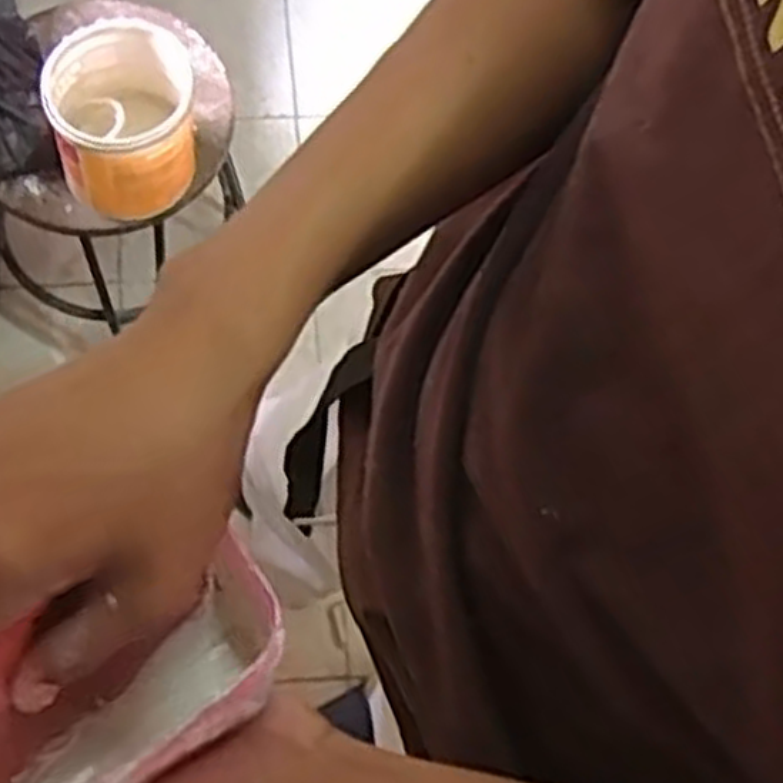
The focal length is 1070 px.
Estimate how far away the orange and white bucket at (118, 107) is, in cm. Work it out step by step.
Opposite edges: (118, 15), (118, 222)
True size ≈ 22.5 cm
Apparent size = 222 - 15 = 207 px
Distance = focal length * true size / apparent size = 1070 * 22.5 / 207 = 116.3 cm
